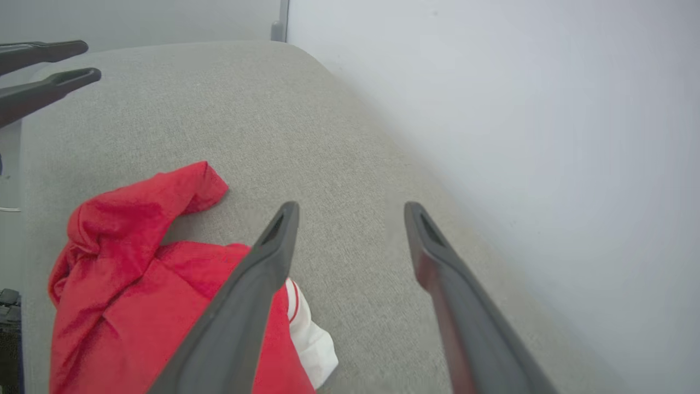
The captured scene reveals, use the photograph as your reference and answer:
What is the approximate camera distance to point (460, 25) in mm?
493

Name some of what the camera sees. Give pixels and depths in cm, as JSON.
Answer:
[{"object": "garment", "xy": [136, 273], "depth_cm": 22.6}]

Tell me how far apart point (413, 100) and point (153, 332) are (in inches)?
24.55

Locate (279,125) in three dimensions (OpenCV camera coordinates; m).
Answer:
(-0.110, -0.109, 0.424)

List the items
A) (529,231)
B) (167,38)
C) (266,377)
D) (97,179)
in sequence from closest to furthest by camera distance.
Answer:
(266,377)
(97,179)
(529,231)
(167,38)

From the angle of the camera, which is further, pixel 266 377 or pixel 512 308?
pixel 512 308

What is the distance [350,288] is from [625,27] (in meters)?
0.478

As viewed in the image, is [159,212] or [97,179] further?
[97,179]

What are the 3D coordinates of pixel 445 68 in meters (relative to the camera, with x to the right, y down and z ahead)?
(0.200, -0.258, 0.543)

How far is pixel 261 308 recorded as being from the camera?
2.91 inches

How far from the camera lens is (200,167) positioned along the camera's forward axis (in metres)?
0.277

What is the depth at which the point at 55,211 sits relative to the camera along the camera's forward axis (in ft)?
0.929

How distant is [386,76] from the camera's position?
0.677m

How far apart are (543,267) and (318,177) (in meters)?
0.466

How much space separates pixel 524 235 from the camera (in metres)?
0.515

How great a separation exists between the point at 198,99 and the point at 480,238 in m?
0.487

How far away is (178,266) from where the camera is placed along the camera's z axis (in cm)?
23.9

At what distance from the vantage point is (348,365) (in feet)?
0.798
